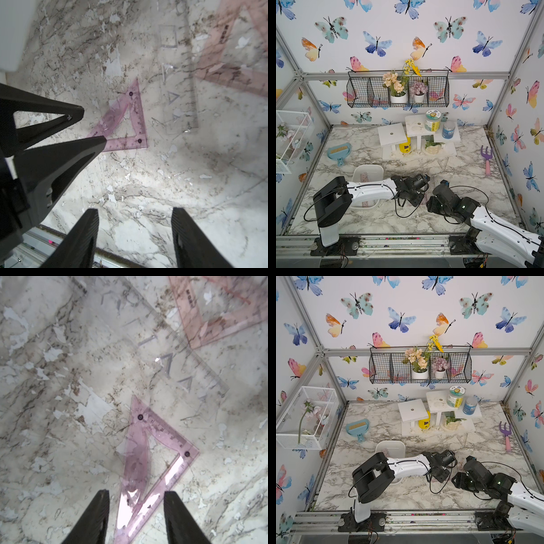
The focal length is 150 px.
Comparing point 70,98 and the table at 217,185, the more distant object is point 70,98.
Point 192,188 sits 14.1 centimetres from the camera.
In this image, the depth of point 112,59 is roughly 16.2 centimetres.
